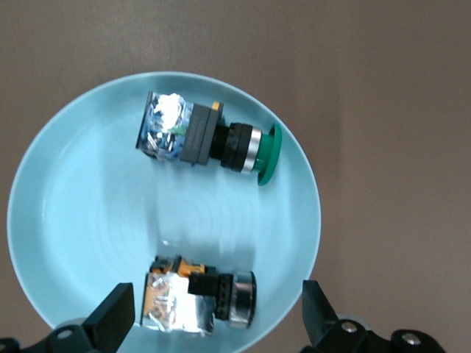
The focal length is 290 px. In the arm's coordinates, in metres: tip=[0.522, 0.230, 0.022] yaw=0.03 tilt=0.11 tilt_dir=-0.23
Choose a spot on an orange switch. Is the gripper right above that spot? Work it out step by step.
Orange switch: pixel (199, 295)
Going straight down, the gripper lands at: (219, 277)
Error right in the picture ≈ -0.012 m
Error up in the picture ≈ -0.008 m
Picture right, in the arm's axes = (cos(yaw), sin(yaw)) = (cos(0.03), sin(0.03)) = (1.000, 0.030)
Picture up, in the arm's axes = (-sin(yaw), cos(yaw)) = (-0.030, 1.000)
Move = error right * picture right + error up * picture up = -0.012 * (1.000, 0.030) + (-0.008) * (-0.030, 1.000) = (-0.012, -0.008) m
New position = tip + move = (0.522, 0.230) + (-0.012, -0.008) = (0.510, 0.222) m
Length of the move = sqrt((-0.012)^2 + (-0.008)^2) = 0.014 m
Lined up (within 0.02 m)? 0.014 < 0.02, so yes
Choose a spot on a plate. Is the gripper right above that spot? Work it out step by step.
Plate: pixel (74, 220)
Going straight down, the gripper lands at: (219, 277)
Error right in the picture ≈ -0.090 m
Error up in the picture ≈ 0.036 m
Picture right, in the arm's axes = (cos(yaw), sin(yaw)) = (cos(0.03), sin(0.03)) = (1.000, 0.030)
Picture up, in the arm's axes = (-sin(yaw), cos(yaw)) = (-0.030, 1.000)
Move = error right * picture right + error up * picture up = -0.090 * (1.000, 0.030) + 0.036 * (-0.030, 1.000) = (-0.091, 0.033) m
New position = tip + move = (0.522, 0.230) + (-0.091, 0.033) = (0.431, 0.263) m
Length of the move = sqrt((-0.091)^2 + 0.033^2) = 0.097 m
Lined up (within 0.02 m)? 0.097 >= 0.02, so no
